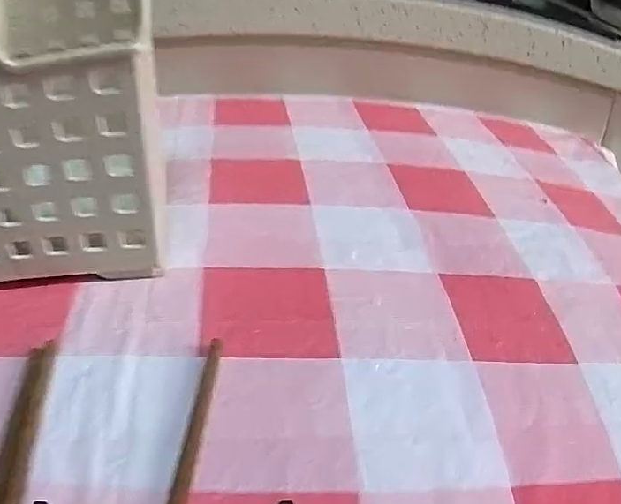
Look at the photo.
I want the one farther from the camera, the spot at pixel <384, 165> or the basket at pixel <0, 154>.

the spot at pixel <384, 165>

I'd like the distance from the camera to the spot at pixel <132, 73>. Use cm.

18 centimetres

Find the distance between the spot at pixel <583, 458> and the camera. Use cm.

18 centimetres

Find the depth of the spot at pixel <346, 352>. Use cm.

21 centimetres

